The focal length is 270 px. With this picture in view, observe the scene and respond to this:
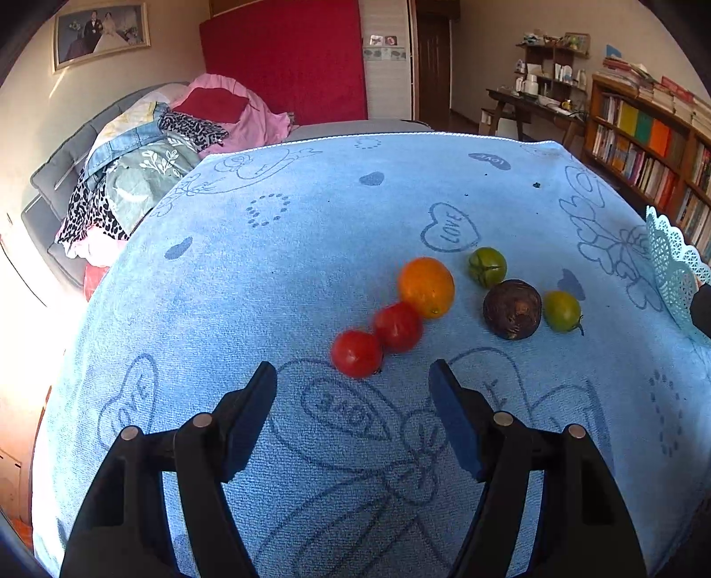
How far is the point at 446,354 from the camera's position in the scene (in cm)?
15.5

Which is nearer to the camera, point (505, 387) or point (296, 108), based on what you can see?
point (505, 387)

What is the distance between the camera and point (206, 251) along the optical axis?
23.3 centimetres

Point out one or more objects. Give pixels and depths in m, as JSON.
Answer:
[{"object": "dark brown round fruit", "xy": [511, 309], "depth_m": 0.147}, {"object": "orange fruit", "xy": [427, 287], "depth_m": 0.158}]

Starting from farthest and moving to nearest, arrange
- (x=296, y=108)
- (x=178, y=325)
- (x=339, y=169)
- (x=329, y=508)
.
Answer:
(x=296, y=108) > (x=339, y=169) > (x=178, y=325) > (x=329, y=508)

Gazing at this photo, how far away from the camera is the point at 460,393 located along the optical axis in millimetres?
88

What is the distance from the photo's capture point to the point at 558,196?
0.915 ft

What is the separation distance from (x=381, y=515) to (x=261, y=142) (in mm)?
1656

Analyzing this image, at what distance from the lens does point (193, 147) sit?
82.2cm

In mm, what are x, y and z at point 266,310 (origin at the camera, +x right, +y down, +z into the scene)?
(-59, 12, 182)

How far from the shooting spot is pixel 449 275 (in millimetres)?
167

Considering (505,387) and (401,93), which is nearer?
(505,387)

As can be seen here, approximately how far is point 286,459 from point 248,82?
3339 mm

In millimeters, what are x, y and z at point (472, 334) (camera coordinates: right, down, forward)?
(76, 26, 162)

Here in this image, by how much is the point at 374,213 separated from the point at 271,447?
0.717ft

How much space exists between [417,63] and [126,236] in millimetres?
3356

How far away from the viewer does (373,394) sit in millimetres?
142

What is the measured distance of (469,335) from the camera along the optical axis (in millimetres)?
162
